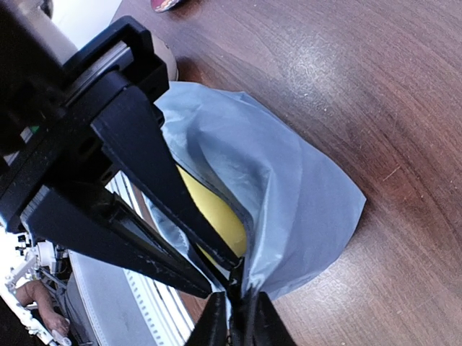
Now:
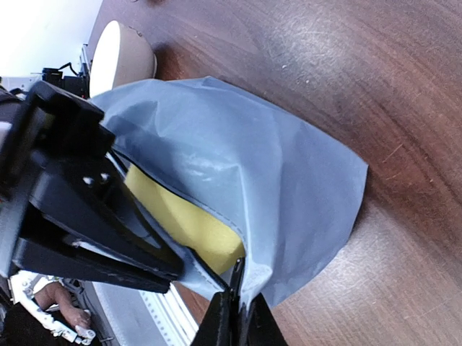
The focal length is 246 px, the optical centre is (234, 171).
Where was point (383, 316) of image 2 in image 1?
[379, 311]
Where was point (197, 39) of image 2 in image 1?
[223, 58]
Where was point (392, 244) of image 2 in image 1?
[388, 248]
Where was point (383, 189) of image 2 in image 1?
[383, 202]
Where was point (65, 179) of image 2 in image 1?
moved
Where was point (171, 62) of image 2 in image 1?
[194, 76]
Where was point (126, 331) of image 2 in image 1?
[111, 334]
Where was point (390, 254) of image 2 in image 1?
[386, 256]
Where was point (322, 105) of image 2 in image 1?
[336, 131]
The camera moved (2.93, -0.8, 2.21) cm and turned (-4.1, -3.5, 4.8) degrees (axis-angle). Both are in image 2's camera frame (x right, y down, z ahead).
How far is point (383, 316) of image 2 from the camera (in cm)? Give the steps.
In image 1: (379, 311)
Lens distortion: too large to triangulate
Depth by eye ≈ 11.9 cm
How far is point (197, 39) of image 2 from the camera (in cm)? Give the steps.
In image 1: (223, 58)
Lens distortion: too large to triangulate
Depth by eye ≈ 22.2 cm
